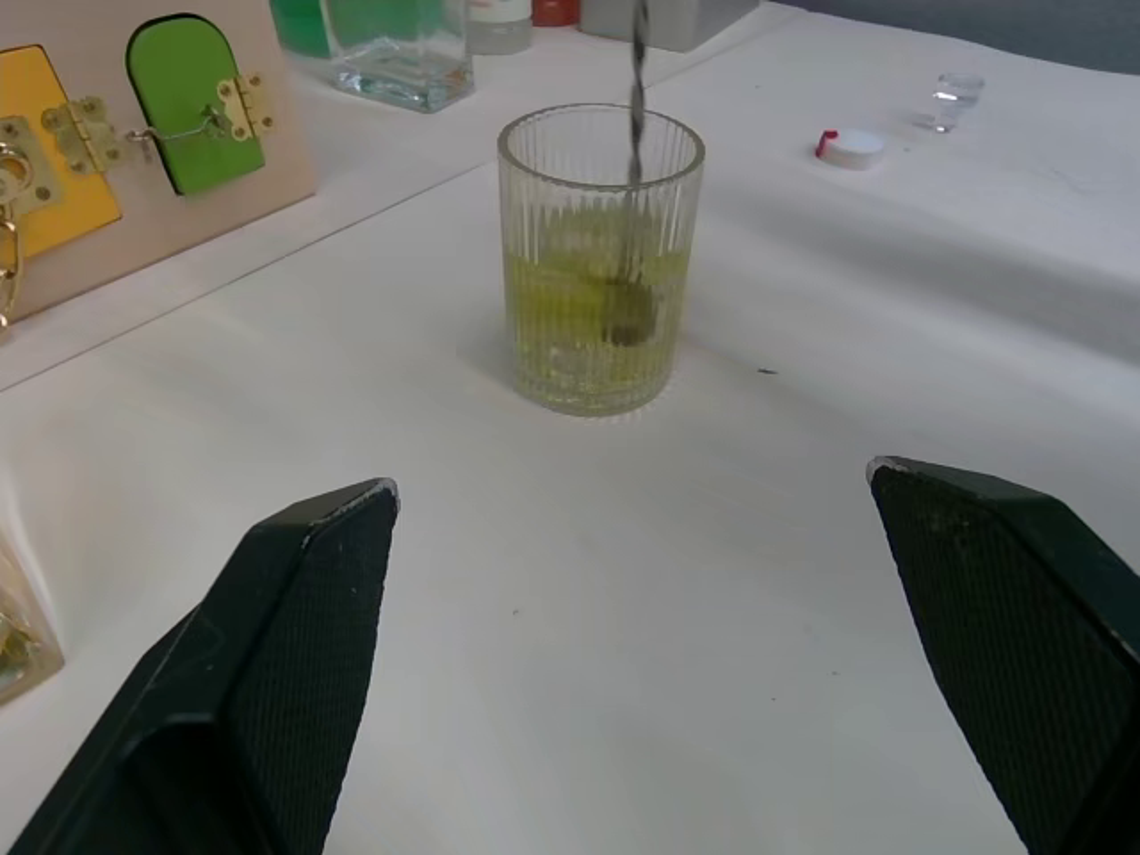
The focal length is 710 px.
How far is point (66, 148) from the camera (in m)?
0.283
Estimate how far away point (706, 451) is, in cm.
25.8
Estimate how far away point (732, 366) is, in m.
0.292
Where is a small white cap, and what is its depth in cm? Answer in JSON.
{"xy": [852, 150], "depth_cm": 41.5}
